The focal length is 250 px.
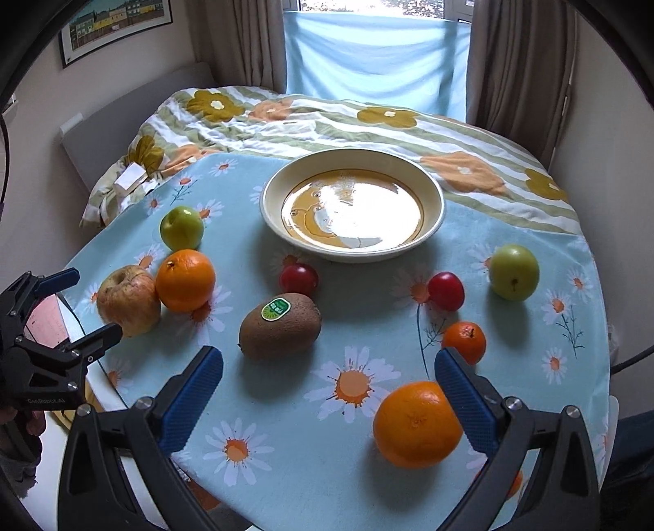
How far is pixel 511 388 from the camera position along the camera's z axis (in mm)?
155

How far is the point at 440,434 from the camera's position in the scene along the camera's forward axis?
11.0 cm

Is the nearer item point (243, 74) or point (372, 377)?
point (372, 377)

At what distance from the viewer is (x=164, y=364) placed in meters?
0.187

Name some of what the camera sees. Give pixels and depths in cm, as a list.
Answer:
- bowl [270,204]: 26.0 cm
- small mandarin [464,341]: 15.8 cm
- small green fruit [514,272]: 17.8 cm

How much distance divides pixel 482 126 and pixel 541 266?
128.9 centimetres

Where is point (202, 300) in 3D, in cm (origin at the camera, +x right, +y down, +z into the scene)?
(-11.2, 2.0, 20.5)

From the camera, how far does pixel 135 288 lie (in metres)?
0.173

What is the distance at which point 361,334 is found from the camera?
0.199 m

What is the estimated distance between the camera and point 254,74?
114.2cm

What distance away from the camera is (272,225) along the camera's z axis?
0.225m

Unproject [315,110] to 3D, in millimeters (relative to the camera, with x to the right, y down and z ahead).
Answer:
(-55, -757, 945)

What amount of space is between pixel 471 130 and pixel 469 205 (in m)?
0.598

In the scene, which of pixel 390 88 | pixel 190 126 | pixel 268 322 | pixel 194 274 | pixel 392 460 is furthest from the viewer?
pixel 390 88

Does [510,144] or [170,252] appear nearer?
[170,252]

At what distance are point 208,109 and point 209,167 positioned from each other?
35.73 inches

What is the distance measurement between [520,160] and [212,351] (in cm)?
119.1

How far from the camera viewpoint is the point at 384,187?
300mm
